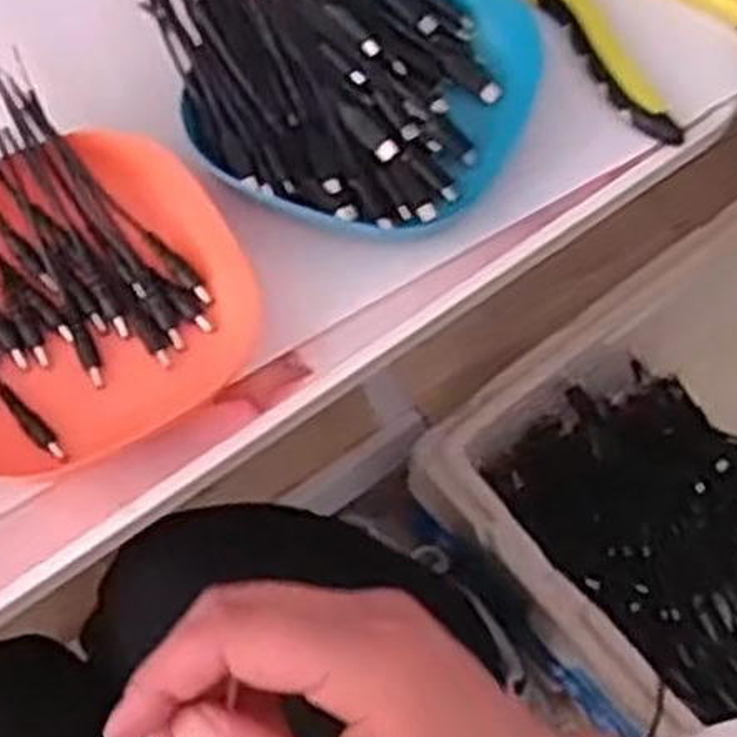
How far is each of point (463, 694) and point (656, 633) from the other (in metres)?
0.561

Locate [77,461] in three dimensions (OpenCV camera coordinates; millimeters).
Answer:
(-112, 36, 458)

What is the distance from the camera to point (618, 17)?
555 mm

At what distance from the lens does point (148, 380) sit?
473 mm

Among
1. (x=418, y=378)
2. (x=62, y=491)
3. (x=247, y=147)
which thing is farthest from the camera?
(x=418, y=378)

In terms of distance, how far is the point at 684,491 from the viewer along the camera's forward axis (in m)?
0.912

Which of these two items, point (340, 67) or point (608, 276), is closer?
point (340, 67)

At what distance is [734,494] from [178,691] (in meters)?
0.701

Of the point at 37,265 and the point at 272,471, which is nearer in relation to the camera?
the point at 37,265

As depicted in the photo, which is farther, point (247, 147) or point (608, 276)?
point (608, 276)

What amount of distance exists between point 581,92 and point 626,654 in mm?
393

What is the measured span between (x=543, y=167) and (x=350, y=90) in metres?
0.088

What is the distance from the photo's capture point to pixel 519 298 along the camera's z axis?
0.949m

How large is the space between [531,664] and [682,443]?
21.2cm

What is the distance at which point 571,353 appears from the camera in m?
0.851

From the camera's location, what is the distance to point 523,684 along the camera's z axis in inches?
33.04

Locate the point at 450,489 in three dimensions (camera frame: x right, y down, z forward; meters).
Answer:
(0.057, 0.085, 0.826)

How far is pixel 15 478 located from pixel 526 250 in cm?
23.1

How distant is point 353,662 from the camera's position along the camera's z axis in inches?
12.04

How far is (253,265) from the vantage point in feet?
1.595

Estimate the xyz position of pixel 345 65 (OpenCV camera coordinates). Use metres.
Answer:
(-0.010, -0.127, 0.515)

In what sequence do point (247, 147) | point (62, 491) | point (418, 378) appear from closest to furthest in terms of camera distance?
point (62, 491) → point (247, 147) → point (418, 378)

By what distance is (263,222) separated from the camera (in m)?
0.494
